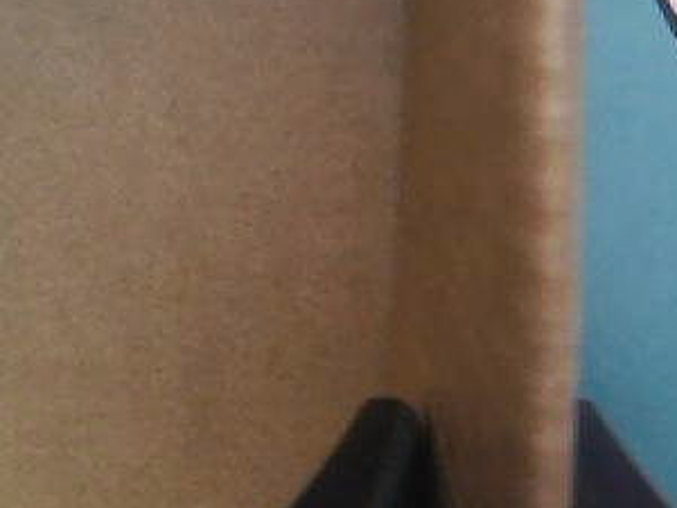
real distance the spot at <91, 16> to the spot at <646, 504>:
0.105 m
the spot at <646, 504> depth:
0.095 m
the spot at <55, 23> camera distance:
0.161 m
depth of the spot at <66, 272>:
0.167 m
